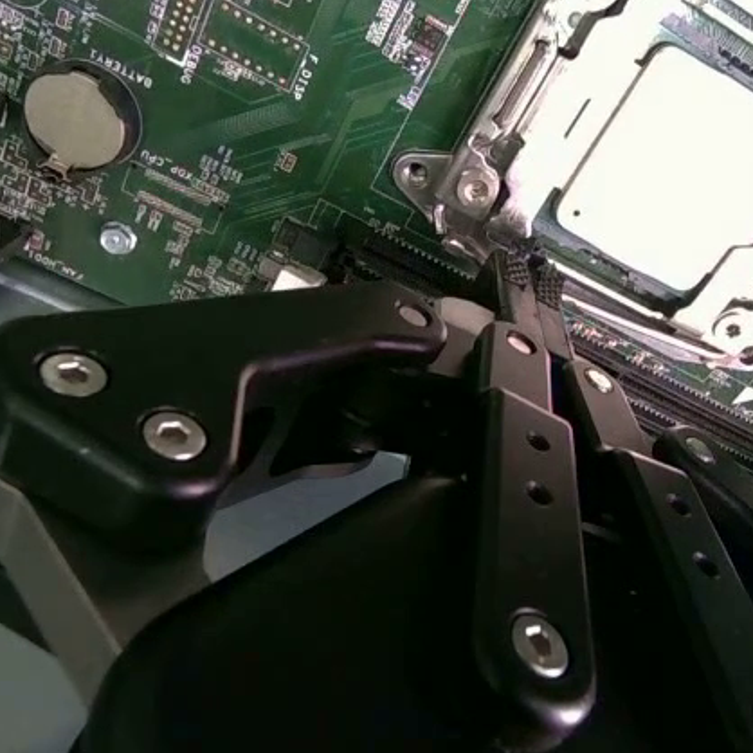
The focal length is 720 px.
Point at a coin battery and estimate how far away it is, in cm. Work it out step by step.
Position in the image: (80, 121)
Edges: (32, 139), (131, 91)
Size in pixels = sqrt((131 - 32)^2 + (139 - 91)^2) = 110 px
True size ≈ 2.3 cm
Distance = focal length * true size / size in pixels = 720 * 2.3 / 110 = 15.1 cm
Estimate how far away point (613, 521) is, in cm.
9.7
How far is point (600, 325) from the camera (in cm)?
17.3
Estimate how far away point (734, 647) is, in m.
0.072
